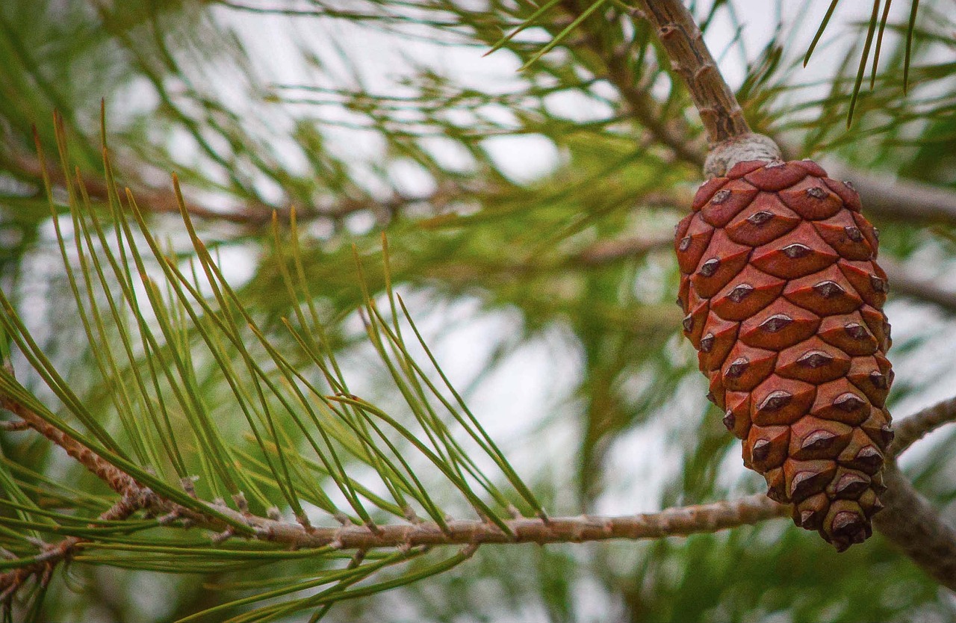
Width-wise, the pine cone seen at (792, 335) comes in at 43 mm.
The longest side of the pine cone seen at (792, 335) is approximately 89 mm.
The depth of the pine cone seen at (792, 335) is 270 mm.
